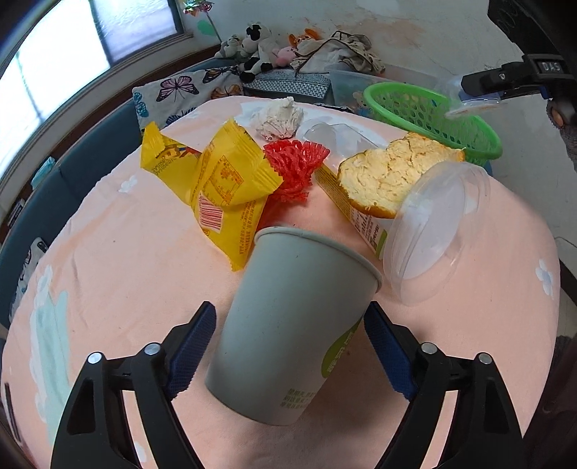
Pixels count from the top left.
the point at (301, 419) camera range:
10.2 cm
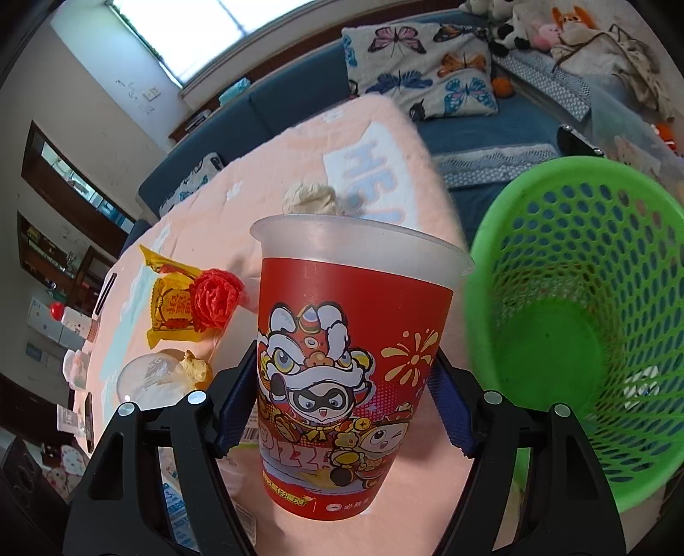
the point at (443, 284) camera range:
8.1 cm
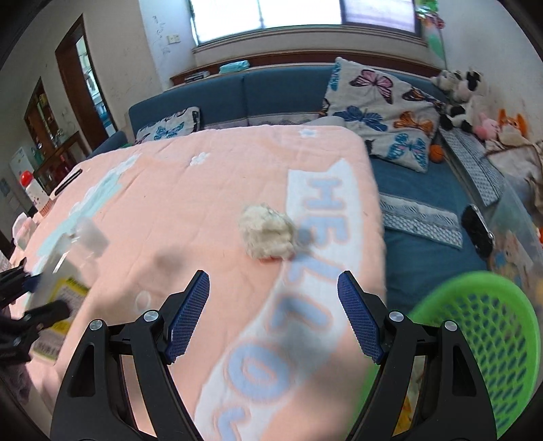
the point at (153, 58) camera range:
101.3 cm
